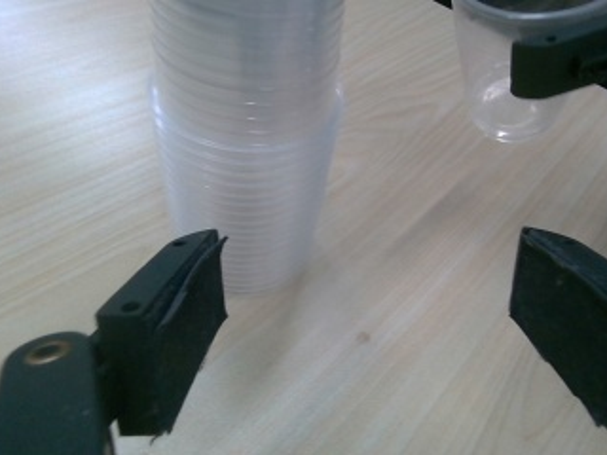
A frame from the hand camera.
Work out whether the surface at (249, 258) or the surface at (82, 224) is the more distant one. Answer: the surface at (82, 224)
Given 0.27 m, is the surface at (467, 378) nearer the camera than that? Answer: yes
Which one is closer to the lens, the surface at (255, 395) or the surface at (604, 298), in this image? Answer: the surface at (604, 298)
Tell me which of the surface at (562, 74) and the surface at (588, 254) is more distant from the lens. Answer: the surface at (562, 74)
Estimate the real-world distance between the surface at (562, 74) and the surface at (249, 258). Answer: approximately 0.141 m
